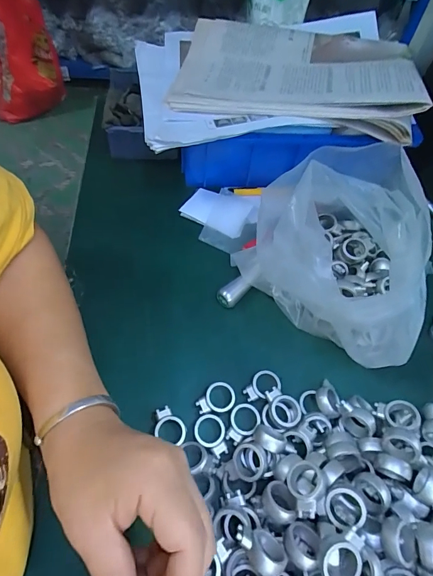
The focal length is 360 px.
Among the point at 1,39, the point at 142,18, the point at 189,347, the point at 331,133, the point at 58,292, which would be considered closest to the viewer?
the point at 58,292

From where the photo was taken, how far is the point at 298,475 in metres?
0.28

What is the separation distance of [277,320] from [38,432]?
0.23 meters

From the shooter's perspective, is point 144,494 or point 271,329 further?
point 271,329

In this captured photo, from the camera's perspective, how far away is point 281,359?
0.35 m

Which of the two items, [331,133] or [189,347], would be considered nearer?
[189,347]

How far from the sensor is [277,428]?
12.32 inches

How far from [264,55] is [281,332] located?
356 mm

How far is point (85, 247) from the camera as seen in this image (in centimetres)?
41.8

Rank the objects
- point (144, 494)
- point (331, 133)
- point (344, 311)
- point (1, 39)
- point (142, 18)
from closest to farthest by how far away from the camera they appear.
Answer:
point (144, 494), point (344, 311), point (331, 133), point (1, 39), point (142, 18)

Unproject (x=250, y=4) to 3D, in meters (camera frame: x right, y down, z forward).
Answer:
(0.117, -0.977, 1.189)

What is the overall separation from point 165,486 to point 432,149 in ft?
1.58

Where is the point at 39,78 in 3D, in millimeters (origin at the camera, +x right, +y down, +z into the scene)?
(-918, -1089, 1798)

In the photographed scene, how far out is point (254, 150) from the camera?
41.9 cm

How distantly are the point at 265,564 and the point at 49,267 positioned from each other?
256 mm

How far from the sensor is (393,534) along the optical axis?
249 millimetres

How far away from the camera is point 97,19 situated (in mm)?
2172

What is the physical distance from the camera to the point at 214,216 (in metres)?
0.43

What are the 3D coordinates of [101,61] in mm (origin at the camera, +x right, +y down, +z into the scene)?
(-708, -1395, 2132)

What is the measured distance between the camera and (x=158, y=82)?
44.9cm

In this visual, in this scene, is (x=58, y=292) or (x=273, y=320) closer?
(x=58, y=292)

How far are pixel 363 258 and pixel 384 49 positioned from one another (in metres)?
0.29

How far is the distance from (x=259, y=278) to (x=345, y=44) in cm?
34.3
